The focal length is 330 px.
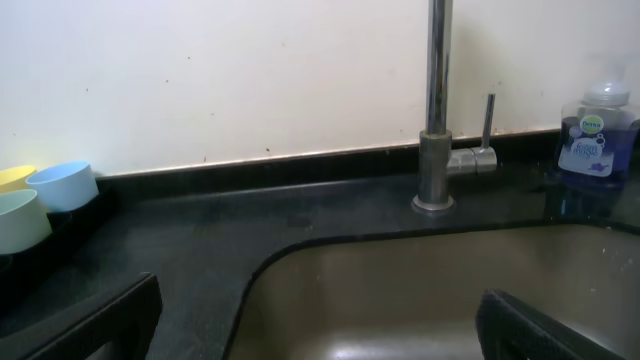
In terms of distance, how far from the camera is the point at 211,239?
1.310ft

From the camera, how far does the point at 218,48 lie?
1.408ft

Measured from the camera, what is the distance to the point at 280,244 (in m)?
0.37

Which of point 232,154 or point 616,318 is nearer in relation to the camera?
point 616,318

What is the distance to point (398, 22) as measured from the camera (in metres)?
0.41

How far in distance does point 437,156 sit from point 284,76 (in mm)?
226

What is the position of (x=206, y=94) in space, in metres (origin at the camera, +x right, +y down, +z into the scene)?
(-0.158, -0.125, 0.452)

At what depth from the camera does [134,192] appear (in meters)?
0.49

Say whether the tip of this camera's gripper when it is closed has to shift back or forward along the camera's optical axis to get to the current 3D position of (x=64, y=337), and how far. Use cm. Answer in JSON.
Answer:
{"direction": "back", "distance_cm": 3.5}

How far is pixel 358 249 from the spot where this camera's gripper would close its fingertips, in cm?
28.0

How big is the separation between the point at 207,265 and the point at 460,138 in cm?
38.0

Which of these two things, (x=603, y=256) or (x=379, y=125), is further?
(x=379, y=125)

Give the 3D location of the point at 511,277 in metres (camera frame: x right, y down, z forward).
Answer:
(0.226, 0.110, 0.383)

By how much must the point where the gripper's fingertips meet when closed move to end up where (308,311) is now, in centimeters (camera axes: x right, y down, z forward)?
(-1.5, 12.4, 29.5)

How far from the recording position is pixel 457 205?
0.40 meters

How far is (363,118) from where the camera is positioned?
464mm

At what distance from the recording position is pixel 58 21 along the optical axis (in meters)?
0.41

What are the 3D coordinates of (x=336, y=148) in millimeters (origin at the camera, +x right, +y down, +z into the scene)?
(24, -53, 481)

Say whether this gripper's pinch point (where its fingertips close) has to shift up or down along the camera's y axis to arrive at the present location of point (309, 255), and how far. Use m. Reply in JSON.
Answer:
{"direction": "down", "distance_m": 0.051}

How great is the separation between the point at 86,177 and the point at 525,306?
530 millimetres

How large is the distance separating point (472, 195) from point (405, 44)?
213 millimetres

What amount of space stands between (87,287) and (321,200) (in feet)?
0.93

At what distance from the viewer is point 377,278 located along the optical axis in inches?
15.21

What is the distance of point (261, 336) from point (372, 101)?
0.33 meters

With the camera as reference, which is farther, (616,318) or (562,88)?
(562,88)
